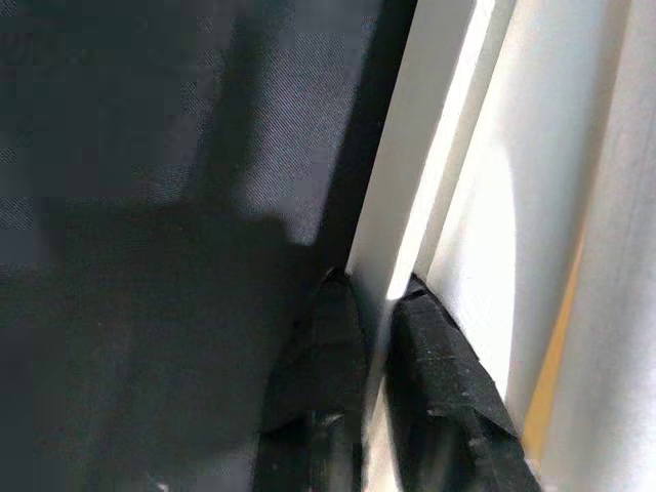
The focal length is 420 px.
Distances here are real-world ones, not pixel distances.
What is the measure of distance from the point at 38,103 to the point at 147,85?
0.024 meters

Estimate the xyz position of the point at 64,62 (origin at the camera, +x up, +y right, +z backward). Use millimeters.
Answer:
(41, -60, -94)

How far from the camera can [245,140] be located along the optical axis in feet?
0.344

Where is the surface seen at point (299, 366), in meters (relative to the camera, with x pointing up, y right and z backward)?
(-0.019, -0.005, -0.067)

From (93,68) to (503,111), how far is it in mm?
96

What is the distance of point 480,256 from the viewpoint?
0.312ft

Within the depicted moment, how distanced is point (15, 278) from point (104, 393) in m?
0.036

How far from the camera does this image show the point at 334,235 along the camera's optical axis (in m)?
0.110

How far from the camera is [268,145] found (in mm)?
106

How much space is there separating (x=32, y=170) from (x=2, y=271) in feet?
0.083

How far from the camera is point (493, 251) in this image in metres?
0.095

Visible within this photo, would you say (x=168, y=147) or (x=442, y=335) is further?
(x=168, y=147)

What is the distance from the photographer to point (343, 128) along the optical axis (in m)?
0.108

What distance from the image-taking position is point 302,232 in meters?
0.110

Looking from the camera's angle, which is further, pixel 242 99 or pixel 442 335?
pixel 242 99

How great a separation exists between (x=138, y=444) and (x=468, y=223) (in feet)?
0.346

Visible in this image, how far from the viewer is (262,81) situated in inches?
4.08

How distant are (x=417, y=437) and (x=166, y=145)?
0.277ft

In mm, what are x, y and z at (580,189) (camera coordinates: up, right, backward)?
(13, 58, -96)

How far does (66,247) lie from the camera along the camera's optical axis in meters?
0.101

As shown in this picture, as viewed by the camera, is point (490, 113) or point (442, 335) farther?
point (490, 113)
